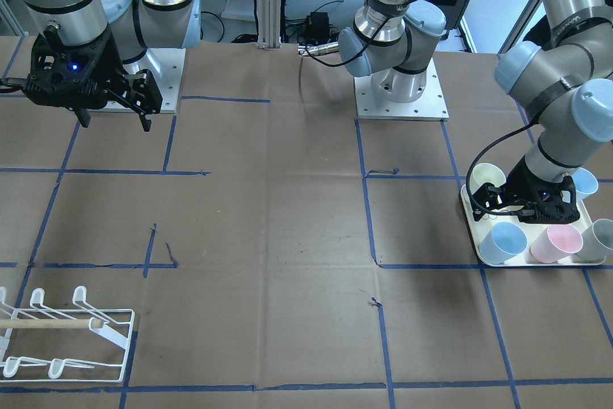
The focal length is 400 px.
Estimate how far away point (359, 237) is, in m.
0.90
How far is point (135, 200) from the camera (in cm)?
91.7
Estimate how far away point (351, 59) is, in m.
0.94
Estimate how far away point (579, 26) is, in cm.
61.5
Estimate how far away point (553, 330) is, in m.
0.82
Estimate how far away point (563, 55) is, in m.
0.59
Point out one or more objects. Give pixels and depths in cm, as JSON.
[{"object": "white wire cup rack", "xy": [72, 355], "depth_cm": 74.5}, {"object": "grey plastic cup", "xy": [605, 237], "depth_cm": 87.9}, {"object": "aluminium frame post", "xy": [268, 11], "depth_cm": 109.0}]
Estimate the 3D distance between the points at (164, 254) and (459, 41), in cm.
214.8
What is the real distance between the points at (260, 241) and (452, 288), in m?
0.43
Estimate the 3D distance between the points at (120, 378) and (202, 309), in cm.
18.5
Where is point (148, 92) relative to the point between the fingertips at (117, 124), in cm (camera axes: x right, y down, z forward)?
7.7, -2.8, -7.4
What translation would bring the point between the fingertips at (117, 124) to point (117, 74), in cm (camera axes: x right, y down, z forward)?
4.6, -4.4, -9.9
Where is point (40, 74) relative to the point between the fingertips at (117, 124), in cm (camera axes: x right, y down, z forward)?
-0.4, -1.8, -17.7
